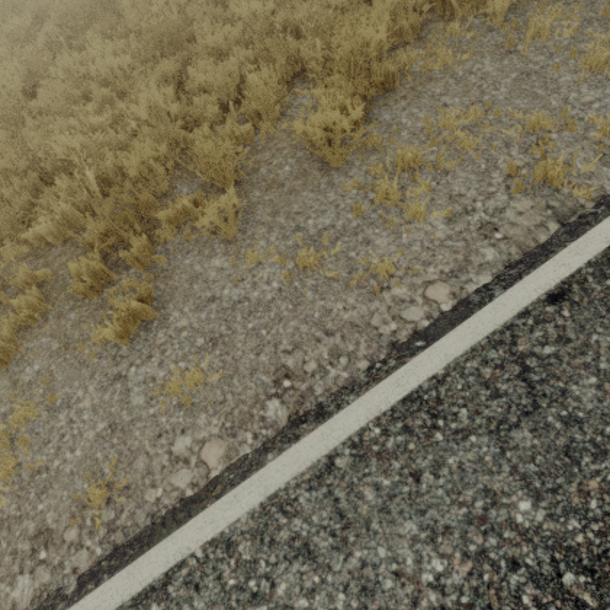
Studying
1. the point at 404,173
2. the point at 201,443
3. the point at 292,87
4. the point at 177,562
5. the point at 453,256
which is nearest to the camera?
the point at 177,562

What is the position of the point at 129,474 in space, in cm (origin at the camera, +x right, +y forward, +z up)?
(-126, 331, -120)

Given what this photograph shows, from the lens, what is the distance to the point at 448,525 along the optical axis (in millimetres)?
2635

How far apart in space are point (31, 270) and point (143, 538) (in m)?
2.79

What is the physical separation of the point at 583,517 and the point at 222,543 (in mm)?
1917

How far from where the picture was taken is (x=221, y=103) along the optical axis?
19.1 feet

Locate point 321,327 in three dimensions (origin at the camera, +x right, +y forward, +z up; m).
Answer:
(0.11, 3.62, -0.16)

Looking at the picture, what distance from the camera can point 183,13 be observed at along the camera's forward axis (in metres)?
7.33

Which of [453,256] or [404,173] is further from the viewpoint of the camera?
[404,173]

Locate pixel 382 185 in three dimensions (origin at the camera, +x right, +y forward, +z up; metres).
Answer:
(0.66, 4.04, 1.05)

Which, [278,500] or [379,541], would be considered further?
[278,500]

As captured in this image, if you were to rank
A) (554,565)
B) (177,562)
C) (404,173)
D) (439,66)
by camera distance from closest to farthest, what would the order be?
(554,565) < (177,562) < (404,173) < (439,66)

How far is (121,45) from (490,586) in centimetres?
748

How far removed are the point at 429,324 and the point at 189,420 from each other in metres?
1.87

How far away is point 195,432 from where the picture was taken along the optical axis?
337 centimetres

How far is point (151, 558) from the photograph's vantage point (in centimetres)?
285

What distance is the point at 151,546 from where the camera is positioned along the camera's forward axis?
2.90 meters

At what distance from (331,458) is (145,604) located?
135cm

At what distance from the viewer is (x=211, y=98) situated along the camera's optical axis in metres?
5.42

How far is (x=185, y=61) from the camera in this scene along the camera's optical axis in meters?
6.39

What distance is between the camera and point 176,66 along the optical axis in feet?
19.9

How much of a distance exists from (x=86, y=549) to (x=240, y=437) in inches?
48.2

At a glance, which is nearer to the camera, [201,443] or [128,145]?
[201,443]
